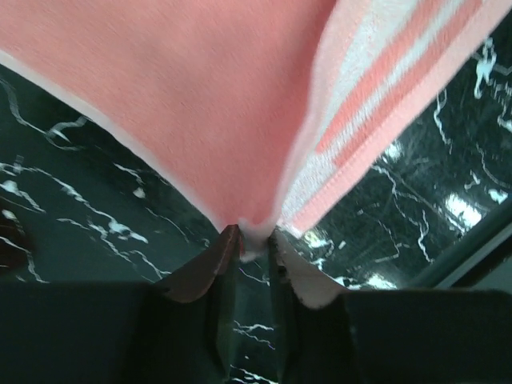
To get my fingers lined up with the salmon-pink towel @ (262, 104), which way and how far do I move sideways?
0.4 centimeters to the right
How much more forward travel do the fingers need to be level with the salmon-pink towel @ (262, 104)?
6.6 centimeters
